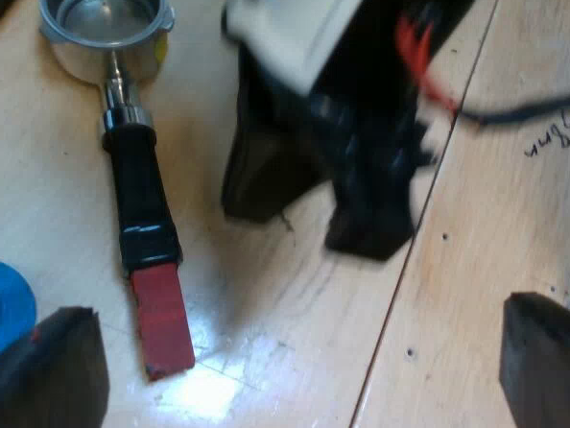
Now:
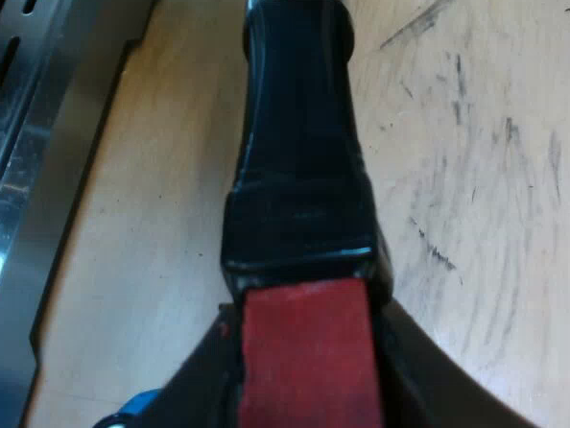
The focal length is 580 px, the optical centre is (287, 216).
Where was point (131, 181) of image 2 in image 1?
[19, 66]
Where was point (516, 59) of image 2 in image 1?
hidden
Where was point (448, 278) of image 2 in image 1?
[285, 238]
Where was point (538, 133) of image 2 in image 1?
hidden
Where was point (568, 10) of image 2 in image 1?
[453, 50]
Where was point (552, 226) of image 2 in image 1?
hidden
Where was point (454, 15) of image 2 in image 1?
hidden
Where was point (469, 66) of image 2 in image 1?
hidden
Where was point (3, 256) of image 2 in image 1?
out of view
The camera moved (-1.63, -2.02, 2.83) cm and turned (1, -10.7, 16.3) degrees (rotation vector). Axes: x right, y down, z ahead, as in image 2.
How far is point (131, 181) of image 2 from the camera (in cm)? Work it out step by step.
In image 1: (19, 66)
Lens distortion: small
With the camera's turn undone = (19, 66) rotated by (-1, 10.7, -16.3) degrees = (114, 147)
Disparity in y = 147 - 181 = -34 px
Pixels from centre = 147 - 216 = -69 px
Depth = (focal length * move down - pixels from centre * move ahead) / disparity = (580 * (-2.02) - (-69) * 2.83) / (-34) = (-1171.6 - (-195.27)) / (-34) = -976.33 / (-34) = 28.7 cm
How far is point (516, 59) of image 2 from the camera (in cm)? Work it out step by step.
In image 1: hidden, so can't triangulate
Estimated depth ≈ 31.4 cm
